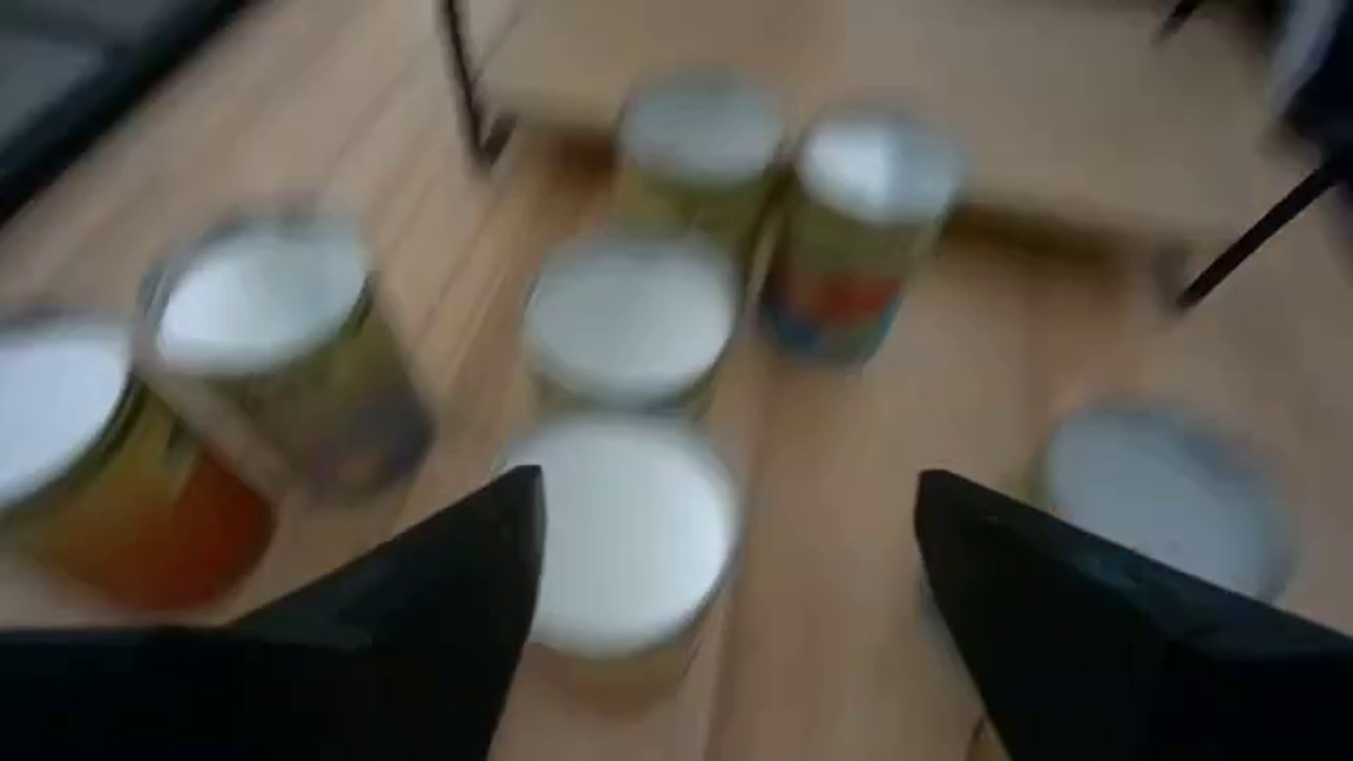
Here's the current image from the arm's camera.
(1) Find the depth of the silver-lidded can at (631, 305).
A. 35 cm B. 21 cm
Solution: B. 21 cm
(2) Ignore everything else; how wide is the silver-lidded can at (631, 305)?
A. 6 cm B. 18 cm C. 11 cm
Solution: A. 6 cm
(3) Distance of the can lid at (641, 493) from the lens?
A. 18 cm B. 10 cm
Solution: A. 18 cm
